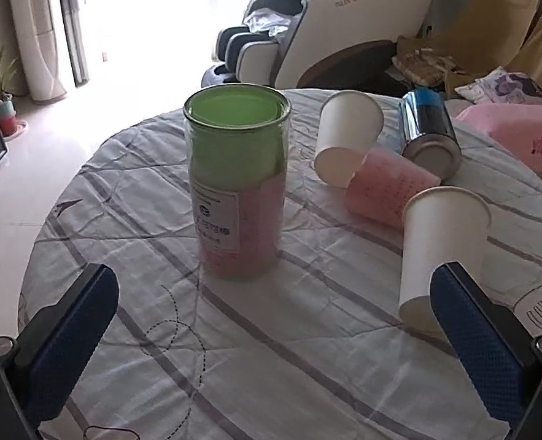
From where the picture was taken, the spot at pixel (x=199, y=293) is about 10.6 in away.
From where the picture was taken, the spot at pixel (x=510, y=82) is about 43.0 in away.
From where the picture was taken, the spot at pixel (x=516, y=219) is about 12.3 in away.
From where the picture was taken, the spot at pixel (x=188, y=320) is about 9.8 in away.
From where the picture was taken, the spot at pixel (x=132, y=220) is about 12.7 in away.
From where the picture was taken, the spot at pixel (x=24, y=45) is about 74.6 in away.
